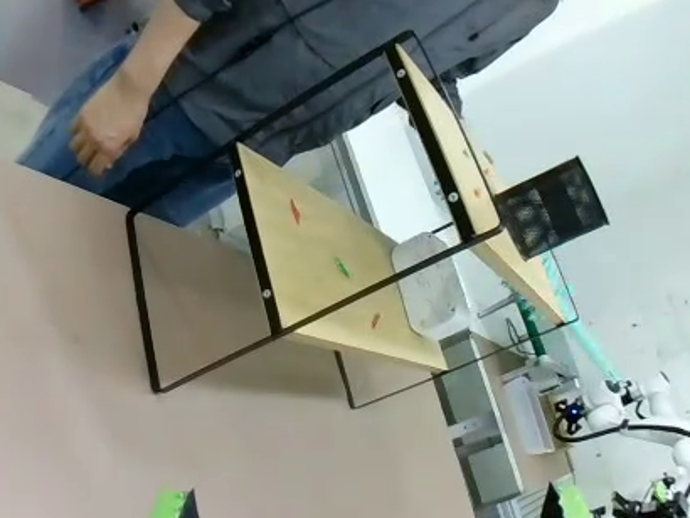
The vector from the shelf at pixel [315, 258] to point [682, 177] has a length of 4.098 m.
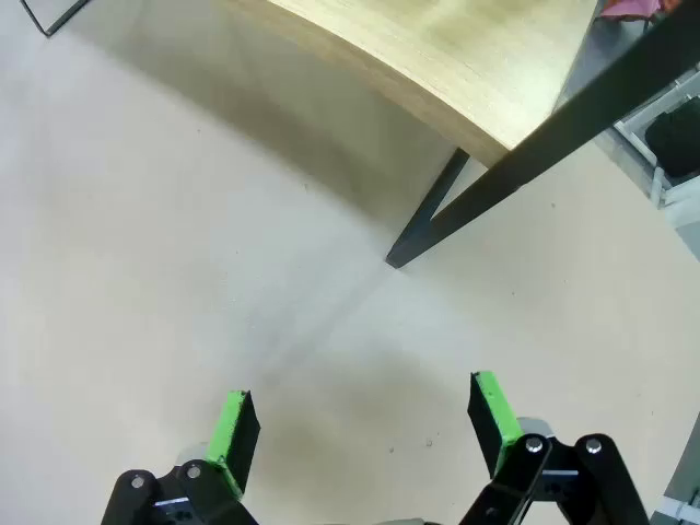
The vector from point [432, 454] to point [73, 144] has a length of 0.377 m.
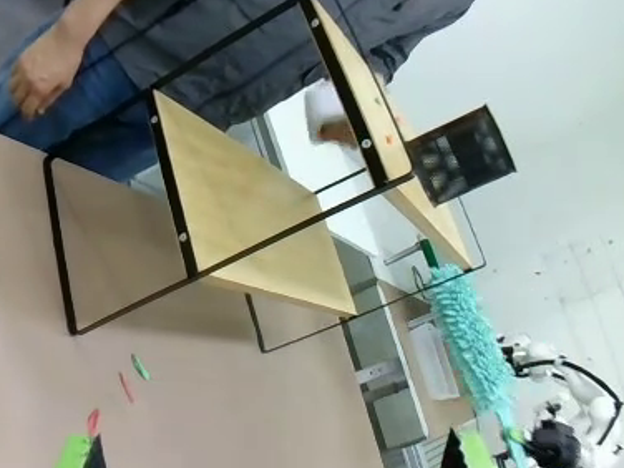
The vector from the shelf at pixel [238, 206] to the distant duster at pixel [473, 339] has a length of 0.513 m.
